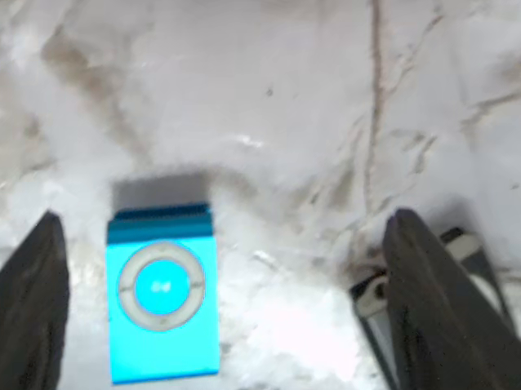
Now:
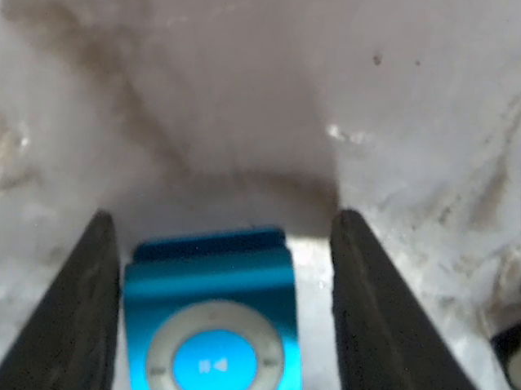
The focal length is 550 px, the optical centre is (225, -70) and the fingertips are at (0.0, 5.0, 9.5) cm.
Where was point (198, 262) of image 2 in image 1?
[153, 220]
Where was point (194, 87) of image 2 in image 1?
[157, 107]
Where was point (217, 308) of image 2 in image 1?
[166, 244]
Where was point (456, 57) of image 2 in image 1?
[319, 93]
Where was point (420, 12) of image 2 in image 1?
[296, 64]
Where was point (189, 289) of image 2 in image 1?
[148, 235]
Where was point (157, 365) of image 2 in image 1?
[124, 285]
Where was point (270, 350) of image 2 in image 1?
[197, 276]
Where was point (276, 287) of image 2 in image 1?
[203, 236]
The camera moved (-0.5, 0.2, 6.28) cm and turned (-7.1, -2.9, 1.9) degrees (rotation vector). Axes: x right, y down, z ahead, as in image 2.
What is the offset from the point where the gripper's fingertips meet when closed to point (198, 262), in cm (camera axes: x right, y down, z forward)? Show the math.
Match in image 1: (153, 220)
Lens distortion: small
With the camera's turn undone = (153, 220) rotated by (7.1, 2.9, -1.9) degrees = (192, 138)
Shift in y = 138 - 262 = -124 px
Pixels from centre = 138 - (-70) = 208 px
Depth = (focal length × move down - pixels from centre × move ahead) / shift = (550 × 0.2 - 208 × 6.28) / (-124) = (110 - 1306.24) / (-124) = -1196.24 / (-124) = 9.6 cm
Right of the camera ≈ -0.5 cm
Down from the camera ≈ 5.5 cm
Offset = (right, down, depth) - fingertips = (-0.5, 5.5, 9.6) - (0.0, 5.0, 9.5) = (-0.5, 0.5, 0.1) cm
Between the fingers? yes
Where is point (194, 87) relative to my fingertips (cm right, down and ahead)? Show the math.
Match in image 1: (157, 107)
Lens distortion: small, but non-square pixels can throw off triangulation
Estimated depth ≈ 9.4 cm
Right of the camera ≈ -0.5 cm
Down from the camera ≈ 2.5 cm
Offset = (right, down, depth) - fingertips = (-0.5, 2.5, 9.4) - (0.0, 5.0, 9.5) = (-0.5, -2.5, -0.1) cm
Between the fingers? no
